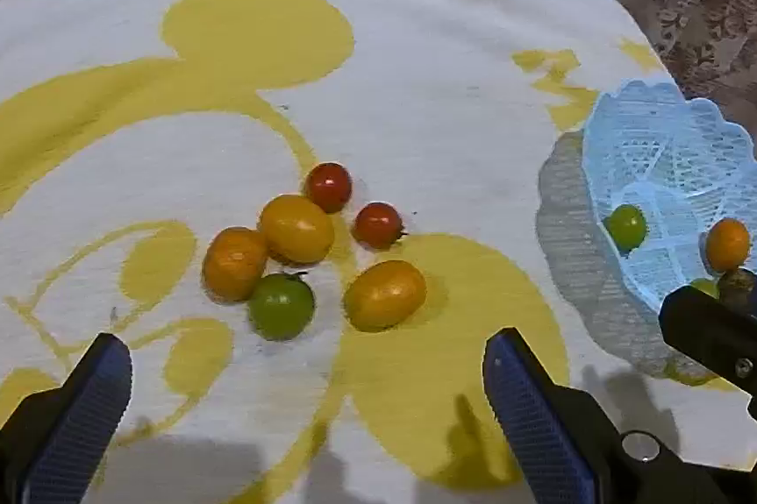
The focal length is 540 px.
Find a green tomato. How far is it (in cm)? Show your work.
Position in the image: (280, 305)
Edges: (281, 273), (281, 340)
Apparent span = 340 - 273 = 67 px
Physical span: about 3.6 cm
Depth = focal length * physical span / apparent span = 540 * 3.6 / 67 = 29.0 cm
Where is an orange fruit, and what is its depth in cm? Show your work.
Position in the image: (236, 258)
Edges: (223, 300), (244, 228)
Apparent span = sqrt((244 - 223)^2 + (300 - 228)^2) = 75 px
Physical span: about 4.0 cm
Depth = focal length * physical span / apparent span = 540 * 4.0 / 75 = 28.8 cm
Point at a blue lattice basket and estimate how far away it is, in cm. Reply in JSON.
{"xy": [660, 151], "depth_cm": 35.3}
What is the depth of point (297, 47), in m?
0.406
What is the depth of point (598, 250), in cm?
31.9
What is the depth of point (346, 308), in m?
0.294
